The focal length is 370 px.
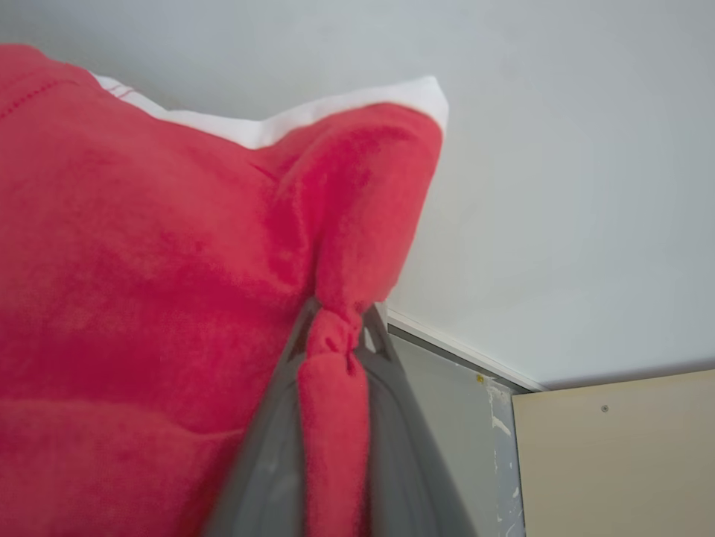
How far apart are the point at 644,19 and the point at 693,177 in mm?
169

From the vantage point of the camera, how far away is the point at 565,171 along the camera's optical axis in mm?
343

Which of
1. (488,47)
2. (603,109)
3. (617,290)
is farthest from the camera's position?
(617,290)

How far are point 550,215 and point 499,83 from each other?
0.159m

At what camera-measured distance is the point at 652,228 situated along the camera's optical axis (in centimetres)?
38.6

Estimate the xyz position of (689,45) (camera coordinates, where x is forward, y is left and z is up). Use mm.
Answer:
(255, -231, 155)

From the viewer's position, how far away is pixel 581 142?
1.045 ft

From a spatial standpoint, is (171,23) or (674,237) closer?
(171,23)

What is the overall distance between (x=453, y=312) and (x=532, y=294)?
0.356 ft

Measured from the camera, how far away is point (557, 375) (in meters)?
0.656

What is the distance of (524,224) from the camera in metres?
0.395

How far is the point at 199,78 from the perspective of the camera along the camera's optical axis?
0.303 meters

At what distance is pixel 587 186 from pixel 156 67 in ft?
1.287

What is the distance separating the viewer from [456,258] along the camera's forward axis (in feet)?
1.465

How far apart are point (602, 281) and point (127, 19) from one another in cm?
54.7

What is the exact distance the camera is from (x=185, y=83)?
0.307 meters

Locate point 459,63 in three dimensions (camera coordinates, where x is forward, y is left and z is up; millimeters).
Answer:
(279, -75, 150)

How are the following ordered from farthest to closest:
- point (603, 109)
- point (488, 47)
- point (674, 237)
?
point (674, 237) → point (603, 109) → point (488, 47)

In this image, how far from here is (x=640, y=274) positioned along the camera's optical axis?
43.7 cm

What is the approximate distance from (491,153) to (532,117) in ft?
0.136

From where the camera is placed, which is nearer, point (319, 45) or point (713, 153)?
point (319, 45)

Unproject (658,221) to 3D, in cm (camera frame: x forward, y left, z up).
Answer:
(37.7, -31.1, 4.9)

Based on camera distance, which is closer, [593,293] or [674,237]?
[674,237]
